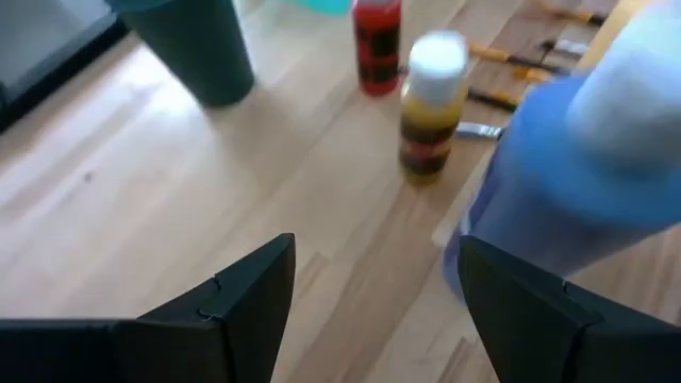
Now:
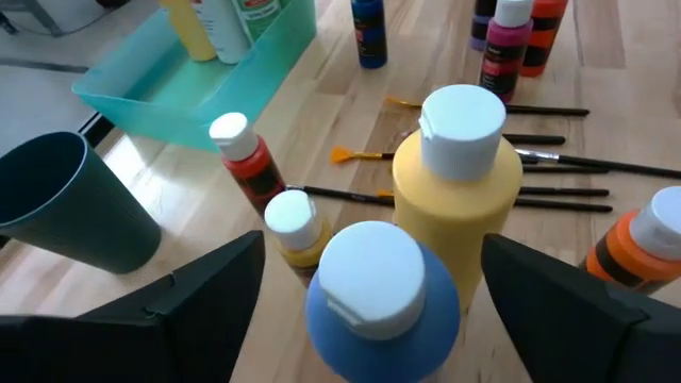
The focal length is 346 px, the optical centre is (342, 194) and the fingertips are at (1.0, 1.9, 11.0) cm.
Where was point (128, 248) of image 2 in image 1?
[222, 77]
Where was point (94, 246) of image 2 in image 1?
[194, 62]
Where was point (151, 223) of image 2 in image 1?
[247, 65]
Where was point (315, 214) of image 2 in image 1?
[465, 66]
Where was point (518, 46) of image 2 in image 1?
out of view
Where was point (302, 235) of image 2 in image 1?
[441, 89]
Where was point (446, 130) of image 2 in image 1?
out of view
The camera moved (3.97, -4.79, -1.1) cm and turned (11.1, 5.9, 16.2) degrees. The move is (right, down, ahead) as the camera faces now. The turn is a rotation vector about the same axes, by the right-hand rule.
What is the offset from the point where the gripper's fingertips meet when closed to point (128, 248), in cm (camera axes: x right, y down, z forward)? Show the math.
In image 1: (222, 77)
Lens distortion: small
Without the rotation = (222, 77) rotated by (-11.1, -5.9, -16.2) degrees = (167, 186)
Parallax in y = 186 − 248 = -62 px
Pixels from centre = 186 − 194 = -8 px
Depth = (focal length × move down − pixels from centre × move ahead) / parallax = (346 × (-4.79) − (-8) × (-1.1)) / (-62) = (-1657.34 − 8.8) / (-62) = -1666.14 / (-62) = 26.9 cm
Right of the camera ≈ -16.9 cm
Down from the camera ≈ 4.2 cm
From the fingertips = (right, down, depth) − fingertips = (-16.9, 4.2, 26.9) − (1.0, 1.9, 11.0) = (-17.9, 2.3, 15.9) cm
Between the fingers? no
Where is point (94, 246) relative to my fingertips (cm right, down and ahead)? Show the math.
In image 1: (194, 62)
Lens distortion: small
Without the rotation = (194, 62) rotated by (-11.1, -5.9, -16.2) degrees = (135, 180)
Parallax in y = 180 − 246 = -66 px
Pixels from centre = 180 − 194 = -14 px
Depth = (focal length × move down − pixels from centre × move ahead) / parallax = (346 × (-4.79) − (-14) × (-1.1)) / (-66) = (-1657.34 − 15.4) / (-66) = -1672.74 / (-66) = 25.3 cm
Right of the camera ≈ -18.5 cm
Down from the camera ≈ 3.9 cm
From the fingertips = (right, down, depth) − fingertips = (-18.5, 3.9, 25.3) − (1.0, 1.9, 11.0) = (-19.5, 2.0, 14.3) cm
Between the fingers? no
